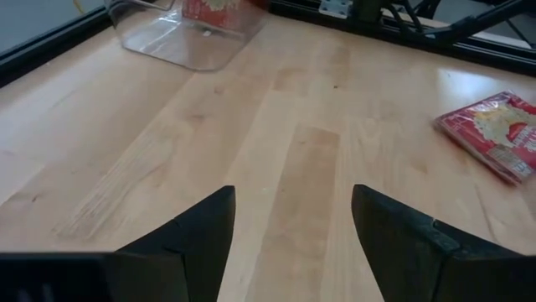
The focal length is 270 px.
tool tip to the red packet at pixel <492, 126> along axis ... 0.21 m
the red packet at pixel <492, 126> left or right of hand ... right
